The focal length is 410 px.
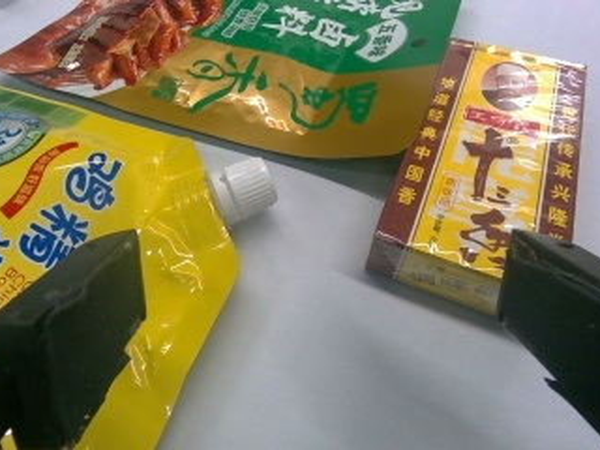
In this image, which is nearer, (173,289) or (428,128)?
(173,289)

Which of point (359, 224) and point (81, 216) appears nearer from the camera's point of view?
point (81, 216)

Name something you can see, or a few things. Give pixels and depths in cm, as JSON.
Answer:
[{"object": "yellow-and-brown box", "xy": [492, 197], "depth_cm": 14.1}]

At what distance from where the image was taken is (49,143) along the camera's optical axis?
0.520 feet

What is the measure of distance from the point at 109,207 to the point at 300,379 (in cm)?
9.0

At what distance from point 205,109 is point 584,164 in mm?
171

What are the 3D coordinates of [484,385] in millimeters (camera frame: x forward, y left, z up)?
(133, -59, -52)

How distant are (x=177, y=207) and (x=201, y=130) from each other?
2.32 inches

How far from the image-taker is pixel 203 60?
0.21 m

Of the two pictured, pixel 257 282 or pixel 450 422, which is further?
pixel 257 282

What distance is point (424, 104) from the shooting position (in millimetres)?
170

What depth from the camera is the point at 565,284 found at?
0.244 feet

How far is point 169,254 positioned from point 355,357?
0.07m

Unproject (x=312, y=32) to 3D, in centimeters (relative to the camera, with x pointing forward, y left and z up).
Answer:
(21.7, -0.6, 10.3)

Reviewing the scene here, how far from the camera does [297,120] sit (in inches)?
7.33

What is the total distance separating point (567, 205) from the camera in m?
0.14

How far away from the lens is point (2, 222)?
0.14 m

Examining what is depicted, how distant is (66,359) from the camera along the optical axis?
0.06 m
